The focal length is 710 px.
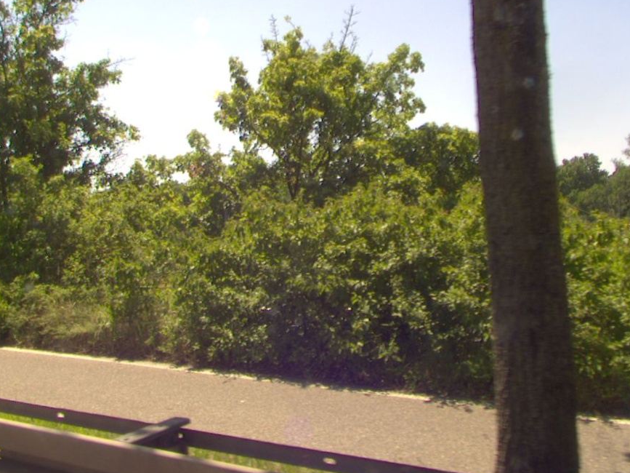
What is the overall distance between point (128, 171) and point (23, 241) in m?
3.31

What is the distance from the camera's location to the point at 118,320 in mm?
7822

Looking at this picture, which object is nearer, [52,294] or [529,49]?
[529,49]

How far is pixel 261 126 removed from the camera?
8.66m

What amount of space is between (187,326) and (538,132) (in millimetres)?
5226

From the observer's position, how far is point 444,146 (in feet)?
30.3

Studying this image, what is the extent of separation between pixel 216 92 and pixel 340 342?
16.2ft

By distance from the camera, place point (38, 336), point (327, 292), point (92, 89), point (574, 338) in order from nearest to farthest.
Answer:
point (574, 338), point (327, 292), point (38, 336), point (92, 89)

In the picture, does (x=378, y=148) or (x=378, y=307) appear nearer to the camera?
(x=378, y=307)

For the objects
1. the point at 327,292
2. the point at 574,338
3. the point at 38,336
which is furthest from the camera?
the point at 38,336

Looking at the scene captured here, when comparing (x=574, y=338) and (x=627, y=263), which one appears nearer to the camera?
(x=574, y=338)

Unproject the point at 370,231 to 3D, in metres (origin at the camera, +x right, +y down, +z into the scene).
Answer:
(0.51, -0.04, 6.79)

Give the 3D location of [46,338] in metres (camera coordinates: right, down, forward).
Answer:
(-3.20, 1.16, 8.27)

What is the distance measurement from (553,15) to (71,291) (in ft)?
23.9

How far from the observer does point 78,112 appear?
12.3 m

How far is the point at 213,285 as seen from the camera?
7.29 metres

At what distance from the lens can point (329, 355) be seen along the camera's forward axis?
22.1 feet

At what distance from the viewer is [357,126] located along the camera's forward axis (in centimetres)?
994

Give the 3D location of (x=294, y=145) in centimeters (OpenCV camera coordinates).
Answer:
(-29, -118, 973)

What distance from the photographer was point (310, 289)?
6.46 m

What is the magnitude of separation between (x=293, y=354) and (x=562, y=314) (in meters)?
4.27

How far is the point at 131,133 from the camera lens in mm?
12066

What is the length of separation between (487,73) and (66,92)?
12296 mm
